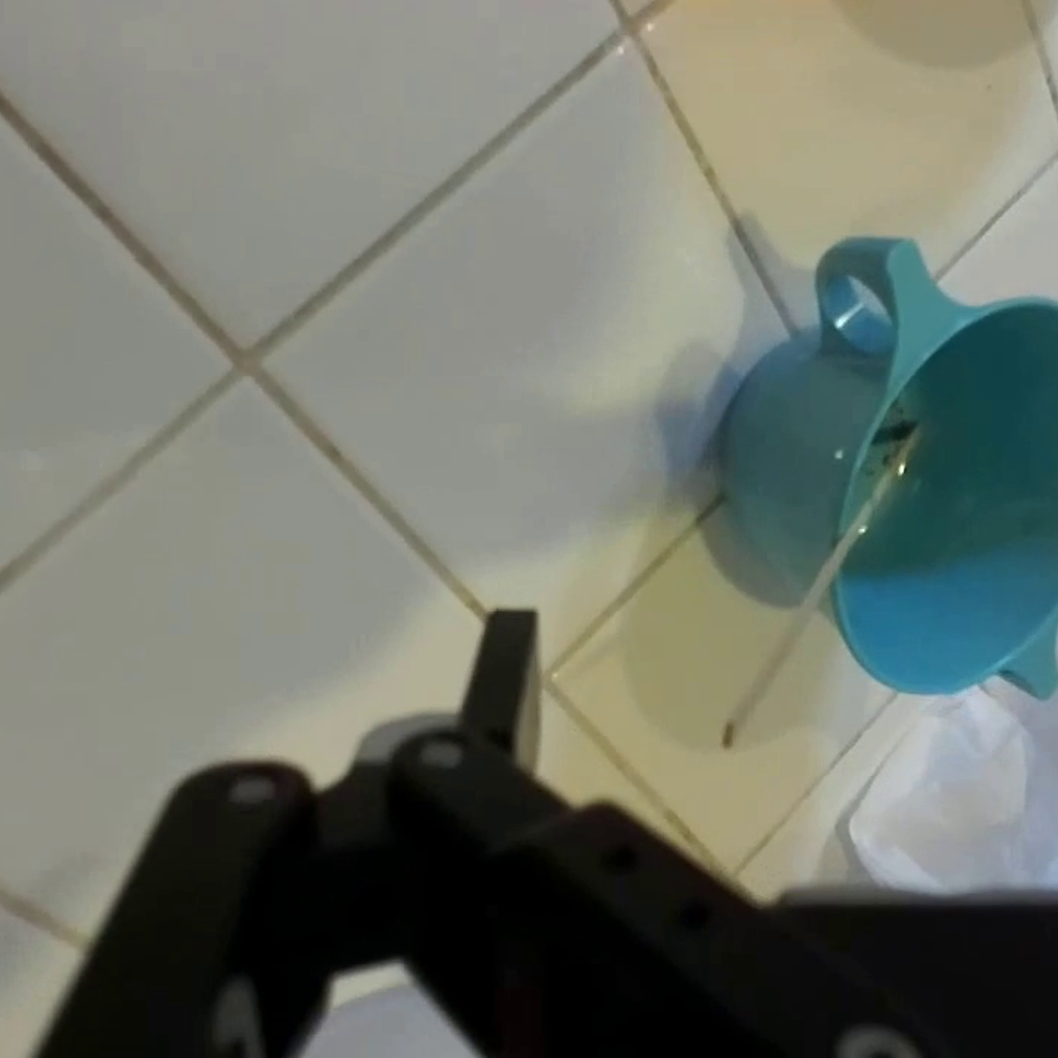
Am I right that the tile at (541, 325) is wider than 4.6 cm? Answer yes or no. Yes.
